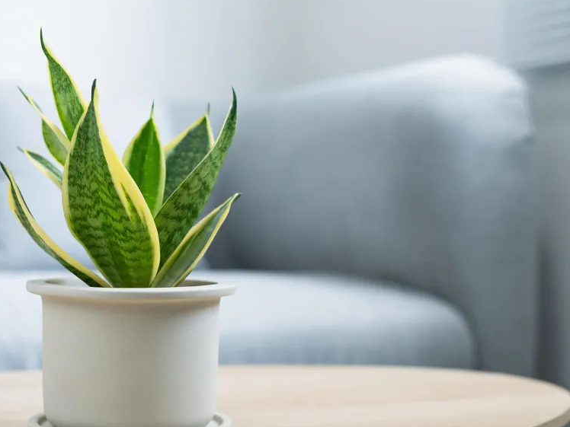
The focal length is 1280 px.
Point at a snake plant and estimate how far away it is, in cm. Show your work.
Position in the image: (126, 191)
Endpoints: (24, 95), (206, 248)
Size in pixels = sqrt((206 - 24)^2 + (248 - 95)^2) = 238 px
Real size ≈ 18.2 cm
Depth = focal length * real size / size in pixels = 1280 * 18.2 / 238 = 97.9 cm
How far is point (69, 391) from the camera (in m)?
0.96
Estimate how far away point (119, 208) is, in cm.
94.4
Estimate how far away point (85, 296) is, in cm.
94.7
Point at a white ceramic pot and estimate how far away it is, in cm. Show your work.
Position in the image: (129, 357)
Endpoints: (42, 355), (217, 358)
Size in pixels = sqrt((217 - 42)^2 + (358 - 355)^2) = 175 px
Real size ≈ 13.1 cm
Depth = focal length * real size / size in pixels = 1280 * 13.1 / 175 = 95.8 cm
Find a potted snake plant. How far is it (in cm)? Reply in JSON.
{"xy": [138, 278], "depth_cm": 97.4}
